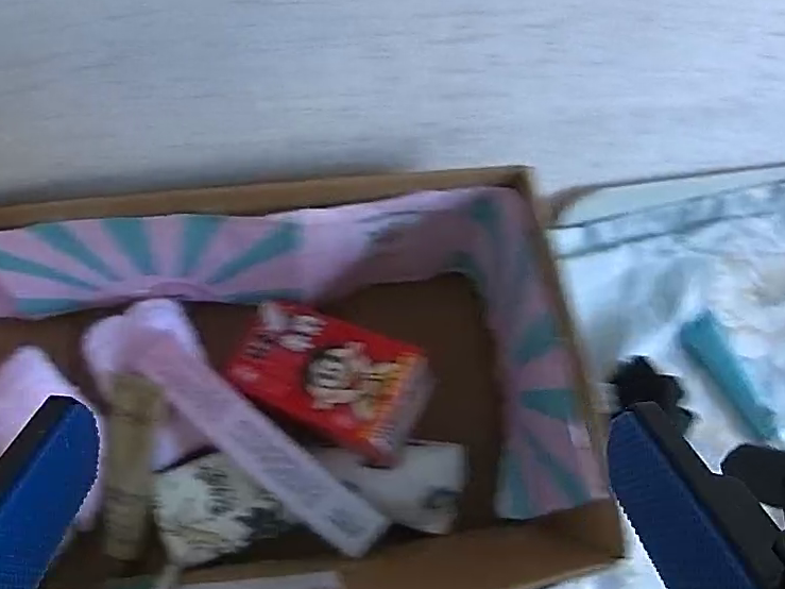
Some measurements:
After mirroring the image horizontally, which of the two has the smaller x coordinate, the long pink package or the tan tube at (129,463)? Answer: the long pink package
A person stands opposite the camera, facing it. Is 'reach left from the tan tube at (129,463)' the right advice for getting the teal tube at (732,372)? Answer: yes
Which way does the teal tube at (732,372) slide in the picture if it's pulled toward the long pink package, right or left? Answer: left
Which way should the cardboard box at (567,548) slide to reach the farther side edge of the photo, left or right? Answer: left
